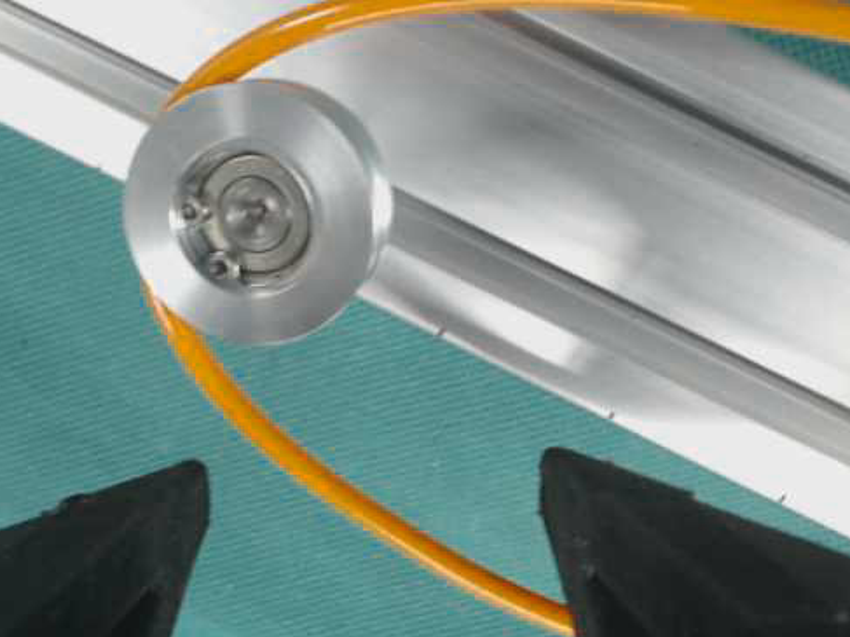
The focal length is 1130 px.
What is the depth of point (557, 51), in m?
0.16
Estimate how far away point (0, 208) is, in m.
0.21
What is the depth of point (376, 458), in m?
0.22
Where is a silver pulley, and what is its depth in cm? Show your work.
Position in the image: (257, 199)
Edges: (178, 312), (332, 101)
Size in pixels = sqrt((332 - 178)**2 + (312 - 101)**2) = 261 px
Actual size ~ 3.3 cm
Distance = focal length * actual size / size in pixels = 1130 * 3.3 / 261 = 14.3 cm
